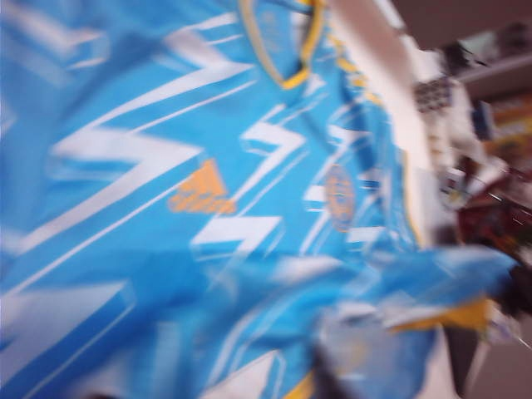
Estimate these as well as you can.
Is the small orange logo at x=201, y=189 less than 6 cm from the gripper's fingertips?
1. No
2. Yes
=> 1.
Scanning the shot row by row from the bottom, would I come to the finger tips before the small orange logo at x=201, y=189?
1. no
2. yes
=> 2.
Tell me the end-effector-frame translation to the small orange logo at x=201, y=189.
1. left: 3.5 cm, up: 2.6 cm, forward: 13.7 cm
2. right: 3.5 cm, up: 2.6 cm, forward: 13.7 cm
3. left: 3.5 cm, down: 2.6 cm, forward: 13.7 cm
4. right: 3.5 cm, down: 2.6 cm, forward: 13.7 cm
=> 3.
